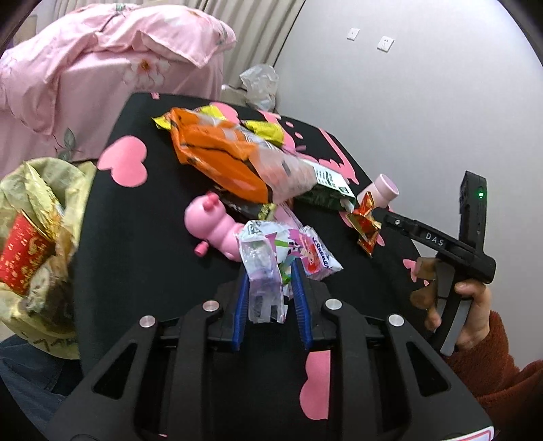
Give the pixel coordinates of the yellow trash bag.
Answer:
[37, 237]

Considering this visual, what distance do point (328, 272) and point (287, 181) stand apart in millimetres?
84

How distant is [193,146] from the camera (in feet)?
0.56

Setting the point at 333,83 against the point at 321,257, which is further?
the point at 333,83

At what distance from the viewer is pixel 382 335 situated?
0.200ft

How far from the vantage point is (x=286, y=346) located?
14.4cm

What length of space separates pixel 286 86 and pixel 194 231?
1804mm

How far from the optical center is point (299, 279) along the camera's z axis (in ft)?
0.33

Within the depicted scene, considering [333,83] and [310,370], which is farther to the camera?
[333,83]

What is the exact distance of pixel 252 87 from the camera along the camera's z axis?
1.50 metres

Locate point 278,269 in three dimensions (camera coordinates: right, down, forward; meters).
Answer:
(0.006, 0.031, 0.119)

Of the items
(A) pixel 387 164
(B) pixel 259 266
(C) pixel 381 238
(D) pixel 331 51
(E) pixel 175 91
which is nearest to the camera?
(B) pixel 259 266

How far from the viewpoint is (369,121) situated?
83.9cm

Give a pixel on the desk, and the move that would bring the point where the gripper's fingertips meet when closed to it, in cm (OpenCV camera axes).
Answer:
[143,244], offset (-10.0, -1.3, 1.4)

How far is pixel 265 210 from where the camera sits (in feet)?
0.57

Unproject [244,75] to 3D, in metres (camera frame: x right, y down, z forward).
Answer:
(-0.212, -1.210, 1.477)

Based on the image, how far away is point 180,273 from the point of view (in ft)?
0.48

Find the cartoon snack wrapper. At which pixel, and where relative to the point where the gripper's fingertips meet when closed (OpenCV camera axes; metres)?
(271, 267), offset (0.002, -0.006, -0.014)

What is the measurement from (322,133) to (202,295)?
493mm

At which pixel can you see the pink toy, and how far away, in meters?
(217, 227), 0.161 meters

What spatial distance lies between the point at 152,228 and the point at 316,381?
0.623 feet
